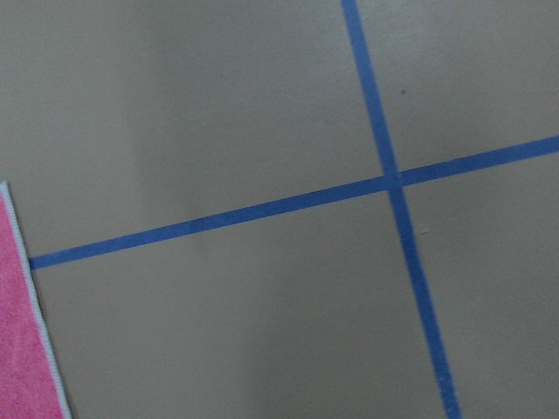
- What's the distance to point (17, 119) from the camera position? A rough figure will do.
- The estimated depth of point (17, 119) from the camera is 0.33 m.
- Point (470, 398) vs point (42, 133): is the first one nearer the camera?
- yes
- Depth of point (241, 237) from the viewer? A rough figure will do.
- Along the camera's viewing axis, point (241, 237) is 0.29 m out.
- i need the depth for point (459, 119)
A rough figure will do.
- From the lens, point (459, 119) is about 0.27 m away.
